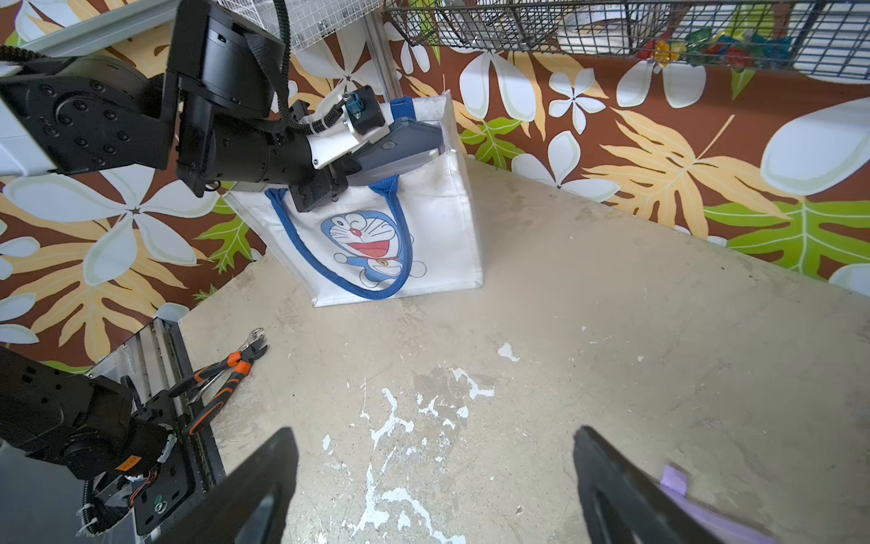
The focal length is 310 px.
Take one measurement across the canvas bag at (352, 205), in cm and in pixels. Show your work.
Actual size ≈ 31.2 cm
Edges: (245, 222), (468, 188)
Apparent size = √((468 - 245)² + (222 - 188)²) = 226 px
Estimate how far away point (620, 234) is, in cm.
50.8
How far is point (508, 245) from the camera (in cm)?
55.0
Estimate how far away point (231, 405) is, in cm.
48.9
